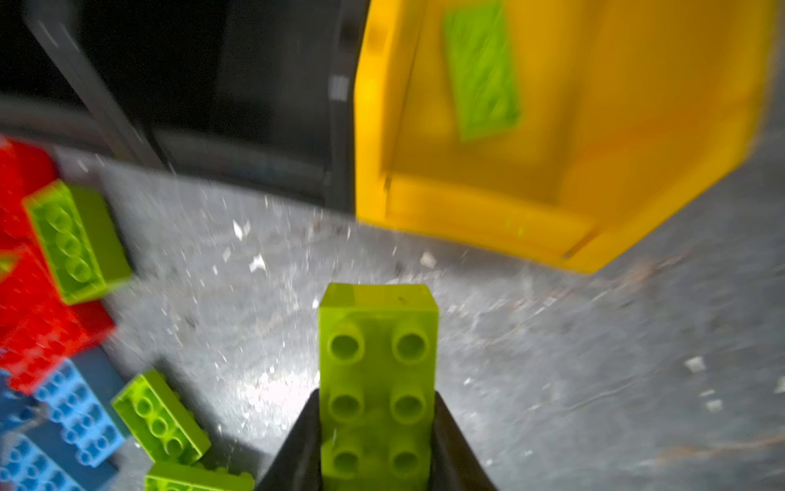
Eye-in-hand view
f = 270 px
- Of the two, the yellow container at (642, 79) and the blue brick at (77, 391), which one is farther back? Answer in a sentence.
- In this photo, of the yellow container at (642, 79) and the blue brick at (77, 391), the more distant one is the blue brick.
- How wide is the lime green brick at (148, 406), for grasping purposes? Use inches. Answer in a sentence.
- For the lime green brick at (148, 406), the width is 1.4 in.
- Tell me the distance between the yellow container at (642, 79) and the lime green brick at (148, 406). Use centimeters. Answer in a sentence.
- Measured in 3D, the distance from the yellow container at (642, 79) to the lime green brick at (148, 406) is 32.5 cm.
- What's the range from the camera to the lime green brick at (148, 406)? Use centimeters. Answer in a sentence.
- From the viewpoint of this photo, the lime green brick at (148, 406) is 18.8 cm away.
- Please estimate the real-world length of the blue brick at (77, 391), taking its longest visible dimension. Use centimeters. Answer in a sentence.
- Taking its longest dimension, the blue brick at (77, 391) measures about 6.3 cm.
